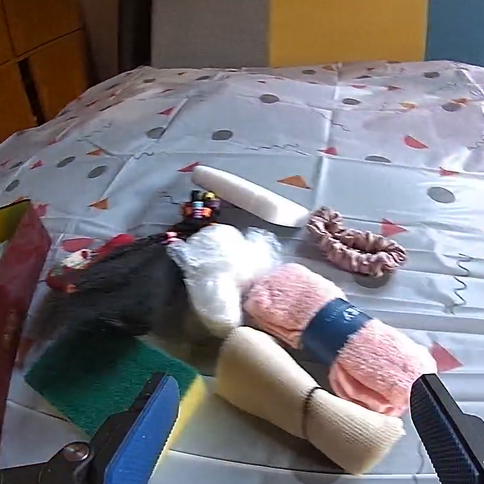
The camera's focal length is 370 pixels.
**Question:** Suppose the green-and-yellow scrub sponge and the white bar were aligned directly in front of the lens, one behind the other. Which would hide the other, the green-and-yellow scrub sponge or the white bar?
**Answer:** the green-and-yellow scrub sponge

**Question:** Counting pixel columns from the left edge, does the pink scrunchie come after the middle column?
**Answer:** yes

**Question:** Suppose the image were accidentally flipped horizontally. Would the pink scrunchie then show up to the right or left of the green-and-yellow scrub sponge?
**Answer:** left

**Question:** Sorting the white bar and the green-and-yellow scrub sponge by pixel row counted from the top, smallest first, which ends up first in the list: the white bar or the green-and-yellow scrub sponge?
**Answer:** the white bar

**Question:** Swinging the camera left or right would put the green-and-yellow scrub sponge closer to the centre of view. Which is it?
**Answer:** left

